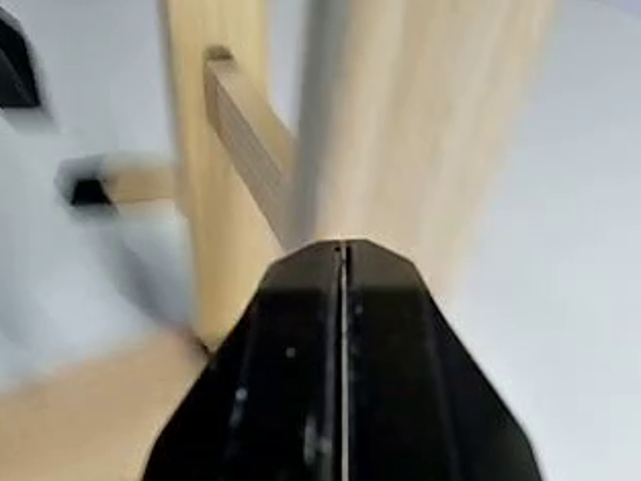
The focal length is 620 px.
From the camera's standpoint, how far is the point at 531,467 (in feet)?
0.199

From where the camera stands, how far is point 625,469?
23.8 centimetres

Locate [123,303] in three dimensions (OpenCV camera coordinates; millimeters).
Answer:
(-109, 35, 359)

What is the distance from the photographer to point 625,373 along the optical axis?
0.274 metres

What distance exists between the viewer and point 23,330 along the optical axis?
1.157ft

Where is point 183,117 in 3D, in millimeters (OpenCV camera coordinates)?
(-50, -46, 233)

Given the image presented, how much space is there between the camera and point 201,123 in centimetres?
23.4

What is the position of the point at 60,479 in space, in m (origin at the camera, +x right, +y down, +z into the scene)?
(-0.095, 0.088, 0.242)

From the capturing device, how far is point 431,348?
68 millimetres

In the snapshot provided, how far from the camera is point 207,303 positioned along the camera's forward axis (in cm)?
27.3

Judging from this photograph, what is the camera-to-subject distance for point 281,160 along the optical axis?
17.7cm

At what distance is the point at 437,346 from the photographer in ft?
0.225
